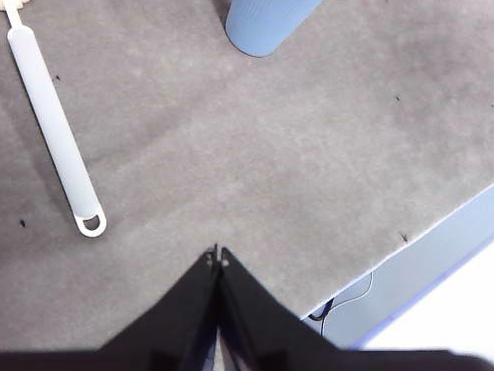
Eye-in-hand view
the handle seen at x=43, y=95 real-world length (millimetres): 166
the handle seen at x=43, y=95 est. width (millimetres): 18
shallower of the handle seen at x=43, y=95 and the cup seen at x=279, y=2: handle
